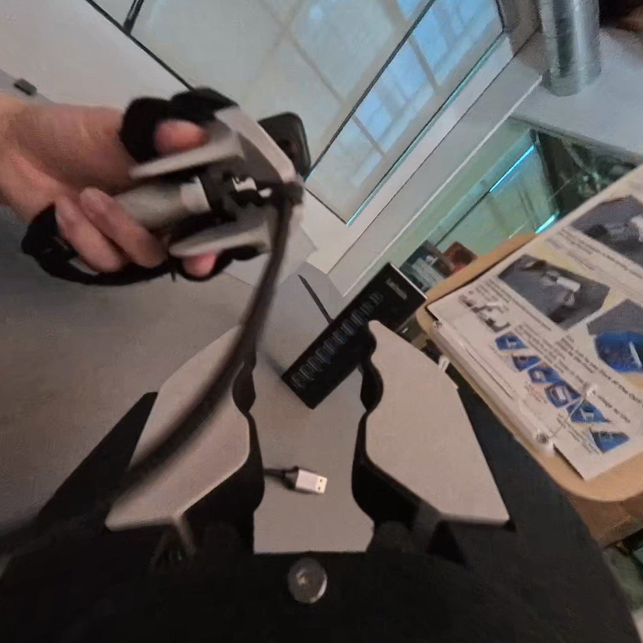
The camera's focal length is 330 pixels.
Q1. Is the spot at x=233, y=28 at less than 6 metres from the camera?
A1. yep

Q2. Given 0.1 metres, is the spot at x=422, y=472 nearer the camera than that?
A2. yep

Q3. Camera distance of the spot at x=639, y=49?
A3. The distance from the camera to the spot at x=639, y=49 comes out to 2.71 metres.

